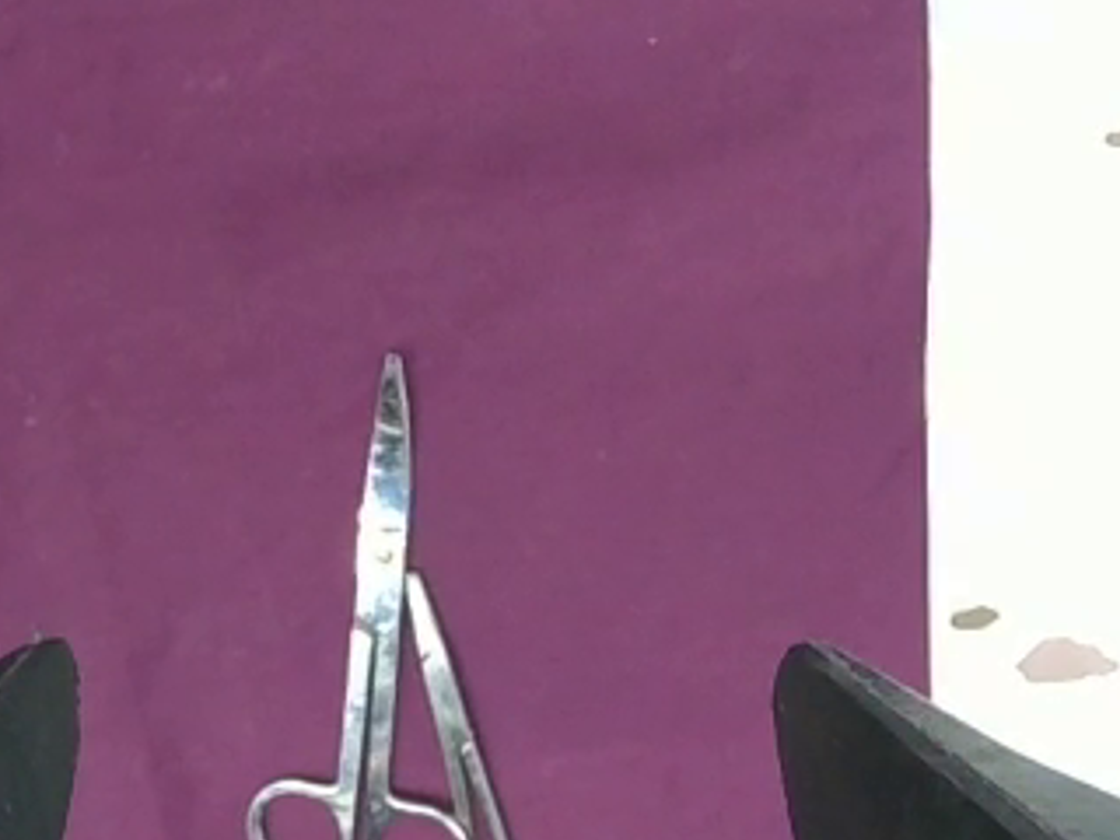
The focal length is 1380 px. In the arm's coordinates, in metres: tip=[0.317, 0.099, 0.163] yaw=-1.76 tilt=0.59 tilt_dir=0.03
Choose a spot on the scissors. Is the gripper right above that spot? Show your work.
Scissors: pixel (369, 600)
Spot straight below the gripper: (537, 388)
Gap right in the picture: about -0.037 m
Gap up in the picture: about -0.051 m
Picture right, in the arm's axes = (cos(yaw), sin(yaw)) = (cos(-1.76), sin(-1.76)) = (-0.188, -0.982)
Picture up, in the arm's axes = (-sin(yaw), cos(yaw)) = (0.982, -0.188)
Move = gap right * picture right + gap up * picture up = -0.037 * (-0.188, -0.982) + (-0.051) * (0.982, -0.188) = (-0.043, 0.046) m
Goal = tip + move = (0.317, 0.099) + (-0.043, 0.046) = (0.274, 0.145) m
Length of the move = sqrt((-0.043)^2 + 0.046^2) = 0.063 m
Lined up (within 0.02 m)? 0.063 >= 0.02, so no
